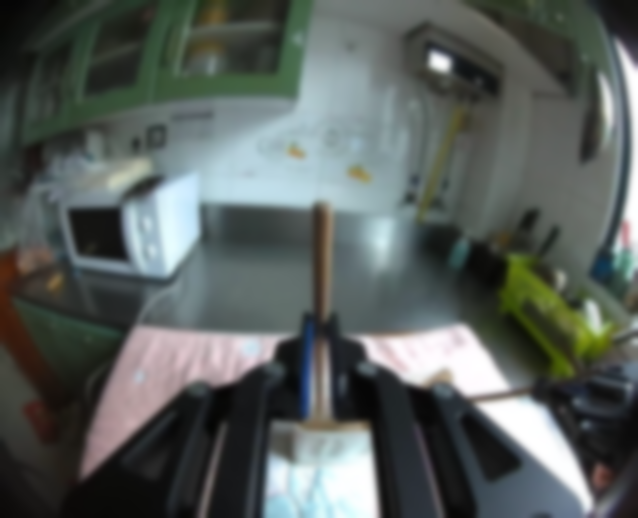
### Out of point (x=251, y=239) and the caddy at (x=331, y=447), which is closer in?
The caddy at (x=331, y=447).

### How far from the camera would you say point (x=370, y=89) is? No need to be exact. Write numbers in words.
Seventy-three centimetres.

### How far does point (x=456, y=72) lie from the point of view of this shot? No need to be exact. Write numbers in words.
Fifty-six centimetres.

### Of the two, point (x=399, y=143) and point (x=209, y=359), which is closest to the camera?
Point (x=209, y=359).

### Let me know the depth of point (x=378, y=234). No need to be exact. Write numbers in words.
One hundred centimetres.

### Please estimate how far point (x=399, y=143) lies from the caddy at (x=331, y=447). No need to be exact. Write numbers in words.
Ninety-five centimetres.

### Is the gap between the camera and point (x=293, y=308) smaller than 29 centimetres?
No.

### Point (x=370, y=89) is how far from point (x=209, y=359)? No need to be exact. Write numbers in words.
Ninety-five centimetres.

